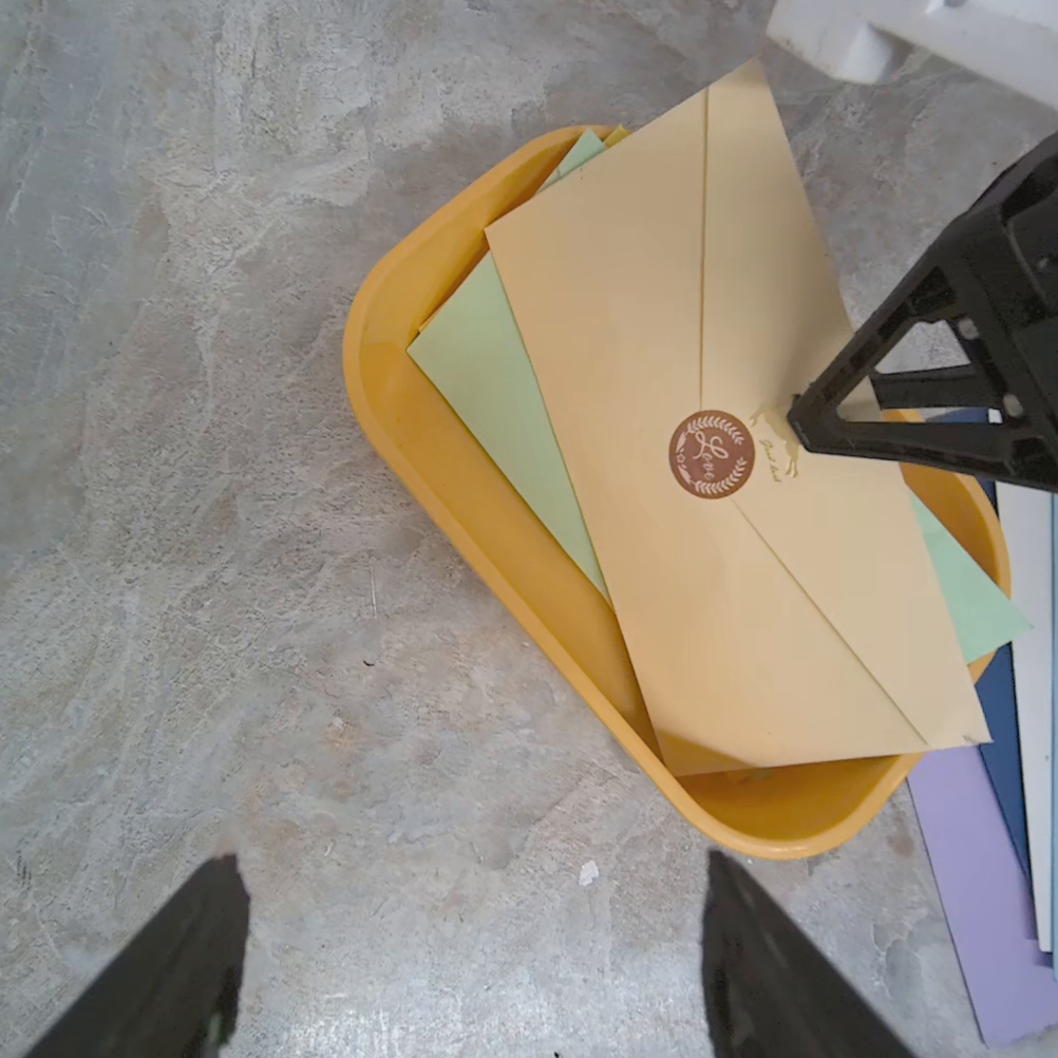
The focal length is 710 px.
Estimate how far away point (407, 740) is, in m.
0.278
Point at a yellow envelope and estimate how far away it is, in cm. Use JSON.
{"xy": [668, 278], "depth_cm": 26.9}
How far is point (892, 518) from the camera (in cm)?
24.7
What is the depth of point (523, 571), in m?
0.295
